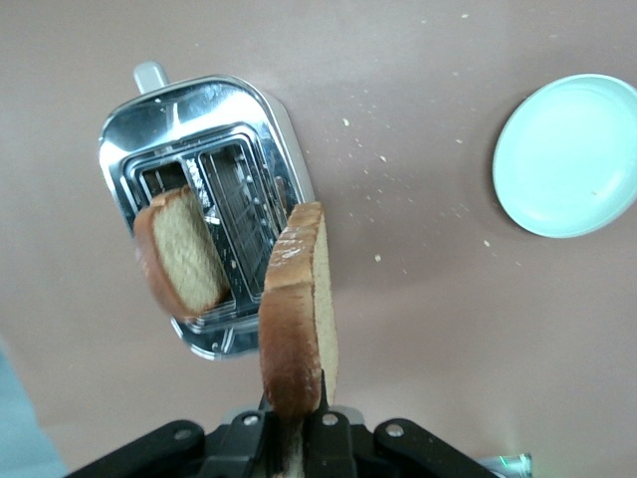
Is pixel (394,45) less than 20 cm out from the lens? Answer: nope
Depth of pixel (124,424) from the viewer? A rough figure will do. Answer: It's roughly 61 cm from the lens.
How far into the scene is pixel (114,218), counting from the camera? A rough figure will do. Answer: Roughly 51 cm.
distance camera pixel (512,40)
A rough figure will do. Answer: Its depth is about 45 cm.
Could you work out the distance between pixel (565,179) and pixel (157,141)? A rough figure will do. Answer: Somewhere around 49 cm.
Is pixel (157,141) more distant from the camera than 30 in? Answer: nope
